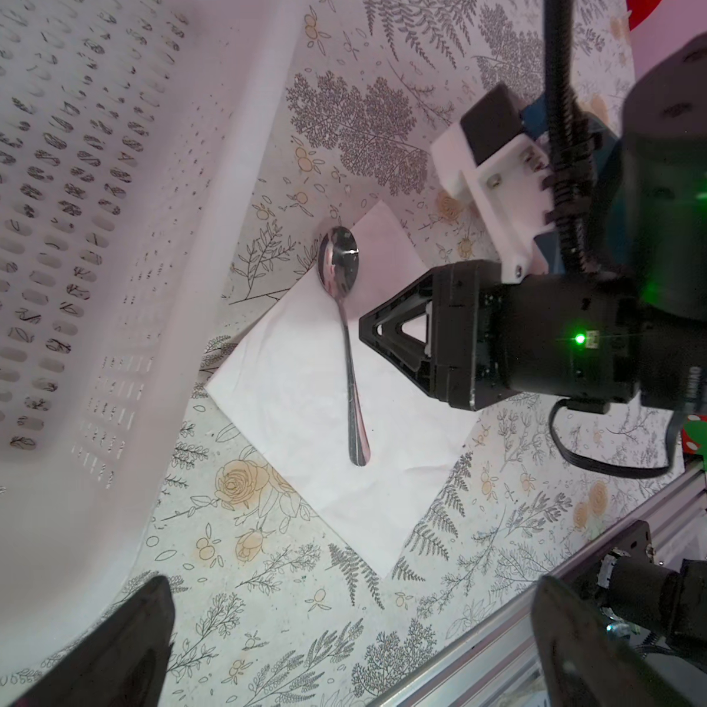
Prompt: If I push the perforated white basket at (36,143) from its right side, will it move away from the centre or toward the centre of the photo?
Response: away from the centre

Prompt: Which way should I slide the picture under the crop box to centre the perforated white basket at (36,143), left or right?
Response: right

